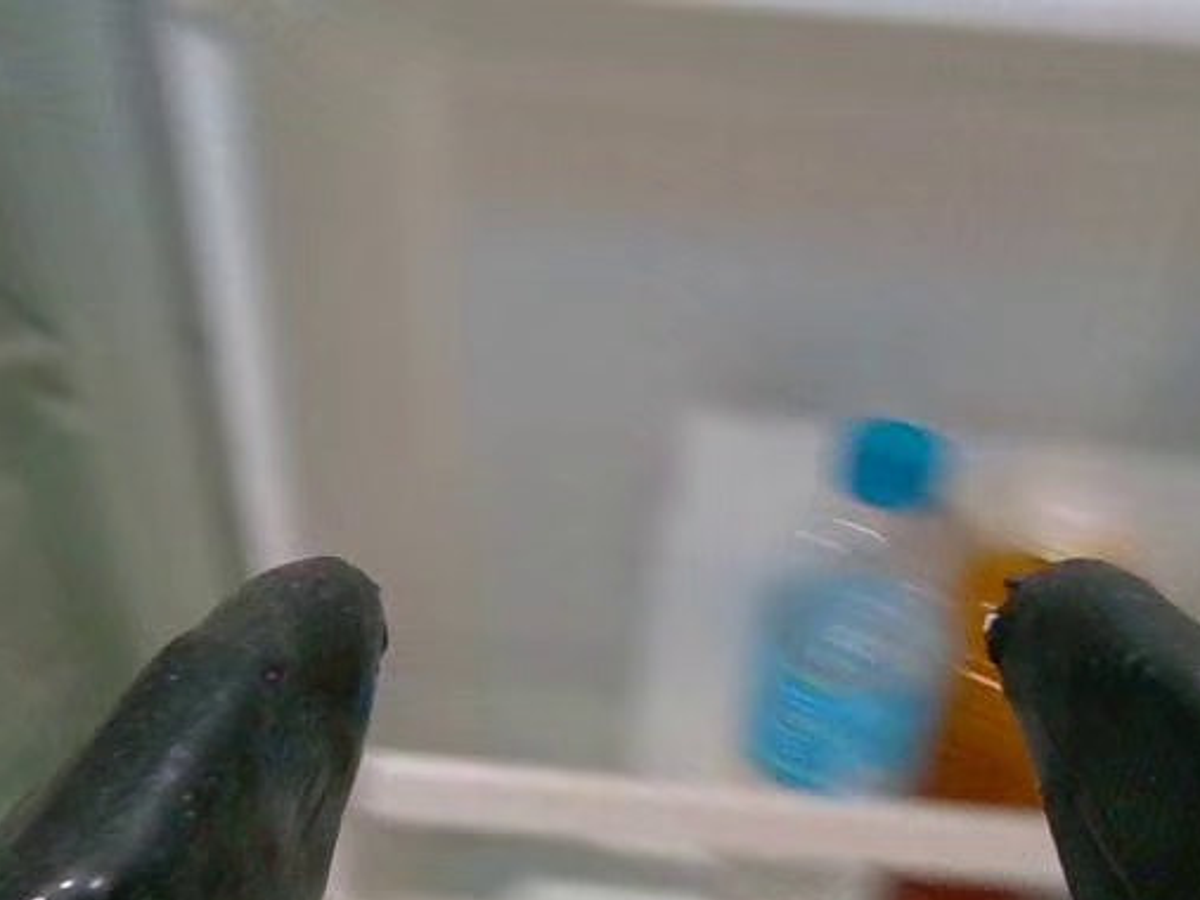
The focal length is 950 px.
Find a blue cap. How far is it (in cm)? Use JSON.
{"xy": [891, 460], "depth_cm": 26.1}
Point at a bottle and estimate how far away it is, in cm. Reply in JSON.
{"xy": [853, 645], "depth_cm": 29.7}
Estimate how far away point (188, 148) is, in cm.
19.4
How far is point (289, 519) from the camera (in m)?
0.252
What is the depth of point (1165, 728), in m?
0.071
